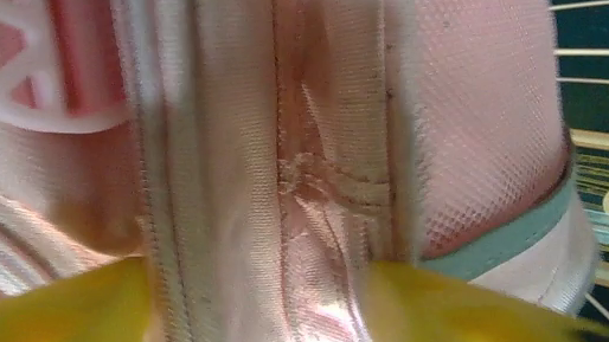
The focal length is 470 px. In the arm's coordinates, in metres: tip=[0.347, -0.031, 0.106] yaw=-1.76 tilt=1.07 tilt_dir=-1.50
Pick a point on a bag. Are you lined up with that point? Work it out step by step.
Bag: at (346, 97)
Spot straight below the gripper: (253, 280)
Gap right in the picture ≈ 0.012 m
Gap up in the picture ≈ 0.037 m
Picture right, in the arm's axes = (cos(yaw), sin(yaw)) = (cos(-1.76), sin(-1.76)) = (-0.188, -0.982)
Picture up, in the arm's axes = (-sin(yaw), cos(yaw)) = (0.982, -0.188)
Move = gap right * picture right + gap up * picture up = 0.012 * (-0.188, -0.982) + 0.037 * (0.982, -0.188) = (0.034, -0.019) m
New position = tip + move = (0.347, -0.031) + (0.034, -0.019) = (0.381, -0.050) m
Distance to move = sqrt(0.034^2 + (-0.019)^2) = 0.039 m
Lined up (within 0.02 m)? 0.039 >= 0.02, so no
